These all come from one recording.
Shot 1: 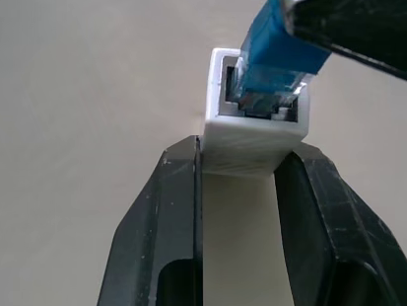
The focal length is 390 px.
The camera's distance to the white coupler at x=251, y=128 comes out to 7.9 cm.
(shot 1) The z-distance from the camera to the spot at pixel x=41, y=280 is 9.7 cm.
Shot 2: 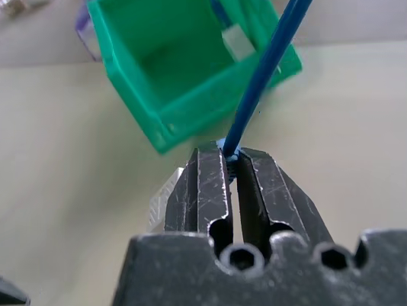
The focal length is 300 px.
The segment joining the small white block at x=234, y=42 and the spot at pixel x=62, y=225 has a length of 20.9 cm.
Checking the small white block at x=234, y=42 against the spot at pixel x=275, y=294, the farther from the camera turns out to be the small white block at x=234, y=42.
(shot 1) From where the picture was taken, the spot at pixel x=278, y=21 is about 5.9 cm away.
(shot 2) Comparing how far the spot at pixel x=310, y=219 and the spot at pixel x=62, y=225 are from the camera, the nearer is the spot at pixel x=310, y=219.
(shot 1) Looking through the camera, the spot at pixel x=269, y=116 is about 8.0 cm away.
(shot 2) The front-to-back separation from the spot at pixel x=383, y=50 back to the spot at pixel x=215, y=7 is 4.8 cm.
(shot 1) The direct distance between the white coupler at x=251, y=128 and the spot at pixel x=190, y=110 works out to 3.5 cm.
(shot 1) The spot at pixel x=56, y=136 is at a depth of 10.3 cm.
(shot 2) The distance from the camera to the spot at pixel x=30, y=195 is 29.8 cm.
